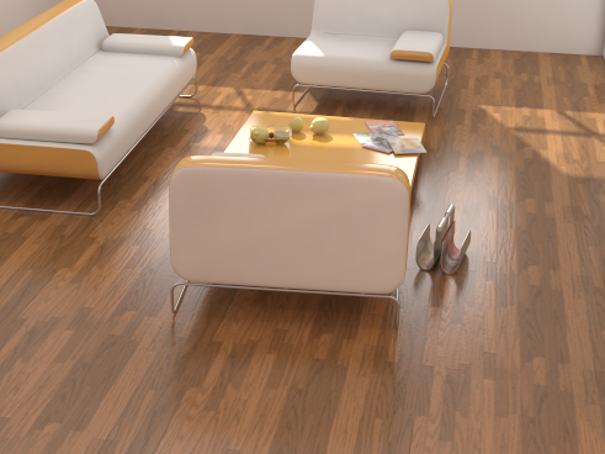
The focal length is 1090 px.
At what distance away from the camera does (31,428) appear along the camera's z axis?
144 inches

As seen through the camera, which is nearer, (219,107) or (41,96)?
(41,96)

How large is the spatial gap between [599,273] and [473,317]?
75cm

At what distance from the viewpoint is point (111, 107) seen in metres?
5.69

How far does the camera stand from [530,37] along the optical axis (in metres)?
8.32

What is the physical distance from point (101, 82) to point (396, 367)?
2832 millimetres

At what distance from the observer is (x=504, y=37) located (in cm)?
836

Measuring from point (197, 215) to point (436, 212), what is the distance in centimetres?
164

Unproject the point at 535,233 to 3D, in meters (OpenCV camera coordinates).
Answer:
(1.10, 0.03, 5.22)

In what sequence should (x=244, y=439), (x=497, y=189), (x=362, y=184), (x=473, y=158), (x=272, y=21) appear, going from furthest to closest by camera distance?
(x=272, y=21) > (x=473, y=158) > (x=497, y=189) > (x=362, y=184) > (x=244, y=439)

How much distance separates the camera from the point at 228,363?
4.08m

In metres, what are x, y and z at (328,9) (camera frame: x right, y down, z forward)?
(0.17, -1.46, 7.25)

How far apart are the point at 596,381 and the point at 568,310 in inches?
21.3

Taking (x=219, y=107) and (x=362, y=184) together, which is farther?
(x=219, y=107)

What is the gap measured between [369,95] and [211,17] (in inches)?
81.1

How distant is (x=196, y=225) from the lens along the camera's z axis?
4191mm

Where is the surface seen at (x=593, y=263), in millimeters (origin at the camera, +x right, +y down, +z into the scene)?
(1291, 157, 4941)

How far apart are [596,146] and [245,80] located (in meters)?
2.43

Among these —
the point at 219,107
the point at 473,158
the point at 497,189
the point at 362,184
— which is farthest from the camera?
the point at 219,107

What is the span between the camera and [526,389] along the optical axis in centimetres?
398

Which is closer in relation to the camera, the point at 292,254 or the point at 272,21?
the point at 292,254

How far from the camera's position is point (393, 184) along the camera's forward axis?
4.06 metres

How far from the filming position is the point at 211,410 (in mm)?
3797
